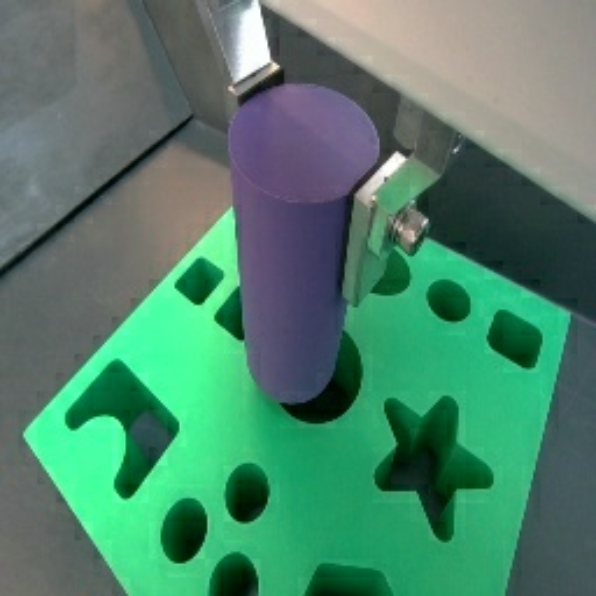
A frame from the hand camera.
pixel (382, 506) depth (cm)	17.0
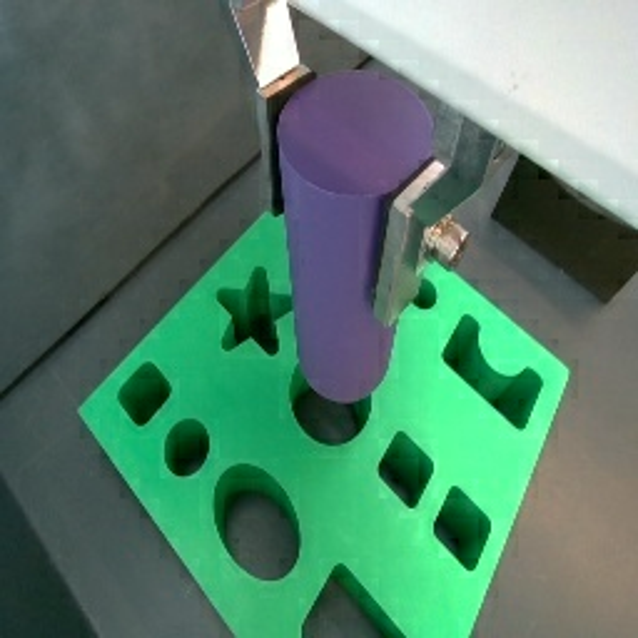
pixel (23, 233) depth (cm)	28.6
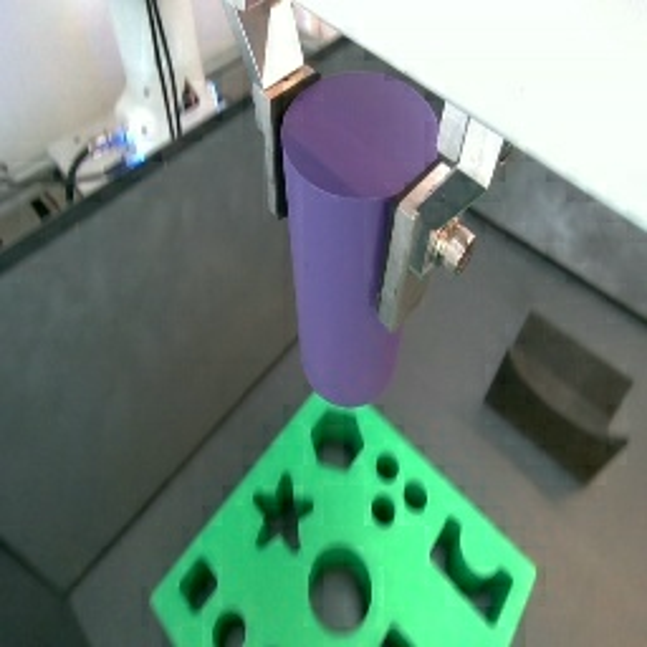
pixel (504, 365) depth (cm)	41.9
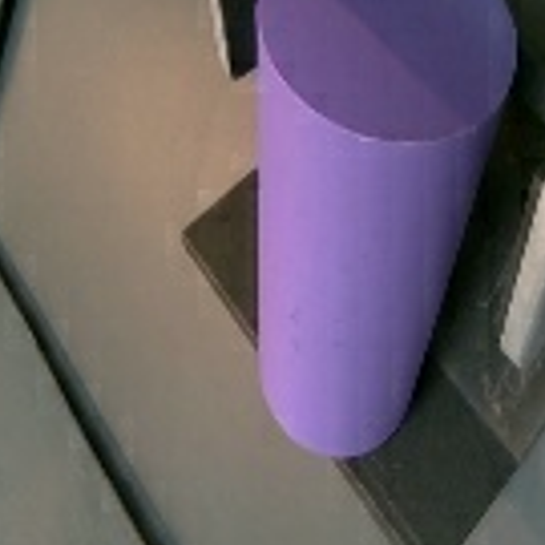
pixel (518, 526) depth (cm)	19.3
